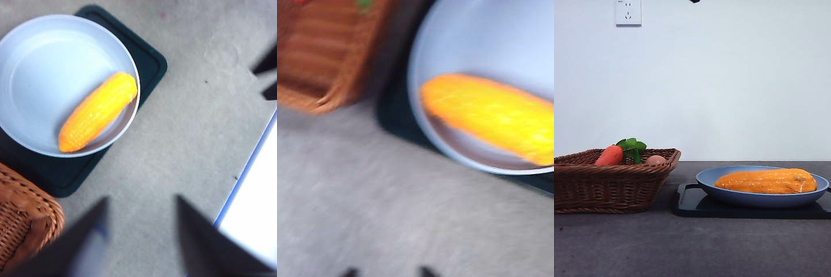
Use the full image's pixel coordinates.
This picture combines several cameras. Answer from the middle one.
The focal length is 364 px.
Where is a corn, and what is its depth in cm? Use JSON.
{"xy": [500, 119], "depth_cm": 26.8}
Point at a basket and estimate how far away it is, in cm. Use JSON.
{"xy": [308, 46], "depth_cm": 43.2}
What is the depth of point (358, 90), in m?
0.370
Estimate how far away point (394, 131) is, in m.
0.354
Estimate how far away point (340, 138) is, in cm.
39.4
